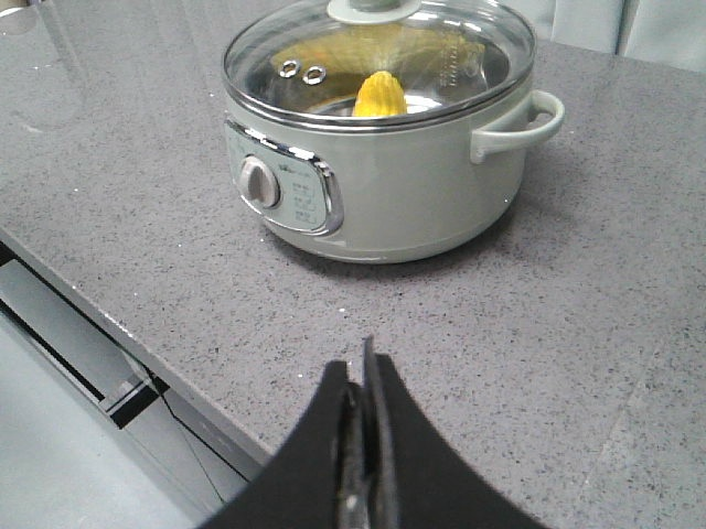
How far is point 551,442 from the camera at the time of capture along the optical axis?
1.057 feet

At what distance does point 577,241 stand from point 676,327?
10.0cm

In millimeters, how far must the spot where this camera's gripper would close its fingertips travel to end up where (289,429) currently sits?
243

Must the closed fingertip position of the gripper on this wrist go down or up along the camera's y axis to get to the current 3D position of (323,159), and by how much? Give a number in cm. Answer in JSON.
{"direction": "up", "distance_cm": 9.2}

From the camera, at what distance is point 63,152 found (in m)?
0.611

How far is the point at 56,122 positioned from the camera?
66.4 cm

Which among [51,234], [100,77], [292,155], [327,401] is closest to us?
[327,401]

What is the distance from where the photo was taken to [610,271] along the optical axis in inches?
16.45

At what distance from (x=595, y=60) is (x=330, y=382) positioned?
0.700 meters

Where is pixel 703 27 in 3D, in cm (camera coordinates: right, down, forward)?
(39.7, -25.2, 61.2)

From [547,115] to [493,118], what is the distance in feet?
0.133

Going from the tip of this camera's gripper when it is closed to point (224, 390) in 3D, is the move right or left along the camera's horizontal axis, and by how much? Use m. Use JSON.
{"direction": "left", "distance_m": 0.087}

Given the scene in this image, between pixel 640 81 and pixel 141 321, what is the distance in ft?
1.941

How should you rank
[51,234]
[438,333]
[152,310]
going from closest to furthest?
1. [438,333]
2. [152,310]
3. [51,234]

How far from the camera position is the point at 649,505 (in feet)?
0.958

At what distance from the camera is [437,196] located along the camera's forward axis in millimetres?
374

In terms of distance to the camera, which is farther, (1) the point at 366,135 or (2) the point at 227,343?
(2) the point at 227,343

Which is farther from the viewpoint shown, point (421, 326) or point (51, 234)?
point (51, 234)

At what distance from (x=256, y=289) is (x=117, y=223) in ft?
0.563

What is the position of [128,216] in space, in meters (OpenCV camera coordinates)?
(-0.209, -0.033, 0.516)

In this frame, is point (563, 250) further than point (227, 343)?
Yes

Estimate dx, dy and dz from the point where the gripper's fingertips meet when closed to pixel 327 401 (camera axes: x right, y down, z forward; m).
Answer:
(-0.007, -0.006, -0.024)

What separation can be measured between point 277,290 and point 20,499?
83.8 centimetres

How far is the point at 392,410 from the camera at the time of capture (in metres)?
0.090

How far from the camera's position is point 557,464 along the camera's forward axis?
12.30 inches

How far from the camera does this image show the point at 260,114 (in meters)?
0.369

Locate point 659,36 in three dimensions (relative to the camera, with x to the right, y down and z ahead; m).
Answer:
(0.363, -0.252, 0.642)
